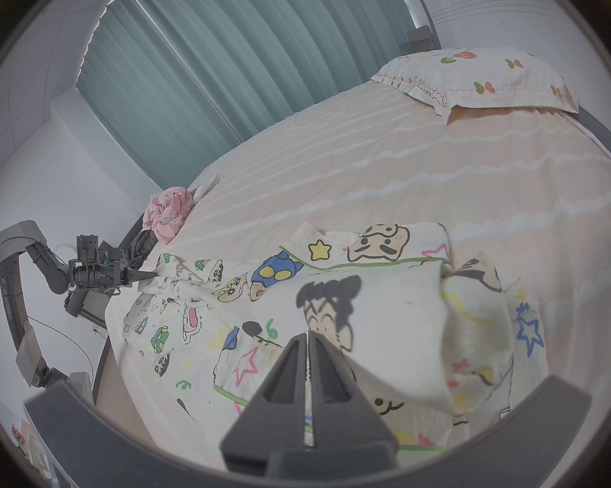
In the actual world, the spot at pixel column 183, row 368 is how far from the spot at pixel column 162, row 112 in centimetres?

The spot at pixel column 183, row 368 and the spot at pixel column 162, row 112 sit about 220.0 cm from each other.

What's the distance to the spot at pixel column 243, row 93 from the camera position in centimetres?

The camera is separated from the spot at pixel column 243, row 93 by 109.7 cm.

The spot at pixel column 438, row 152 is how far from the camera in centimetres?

The spot at pixel column 438, row 152 lies at roughly 17.7 cm from the camera.

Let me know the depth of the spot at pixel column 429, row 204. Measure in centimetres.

The camera is separated from the spot at pixel column 429, row 204 by 14.3 cm.

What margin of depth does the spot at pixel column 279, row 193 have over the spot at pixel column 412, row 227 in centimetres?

Seen from the camera, the spot at pixel column 279, row 193 lies further off than the spot at pixel column 412, row 227 by about 17.8 cm.

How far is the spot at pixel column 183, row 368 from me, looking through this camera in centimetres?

In camera coordinates, the spot at pixel column 183, row 368 has a depth of 13.7 cm.

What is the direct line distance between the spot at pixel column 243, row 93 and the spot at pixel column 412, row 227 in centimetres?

Measured in 3D, the distance from the spot at pixel column 243, row 93 to the spot at pixel column 412, row 227 is 164.2 cm.

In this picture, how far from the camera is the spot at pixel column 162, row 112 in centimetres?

The photo places the spot at pixel column 162, row 112 at a depth of 118.2 cm.

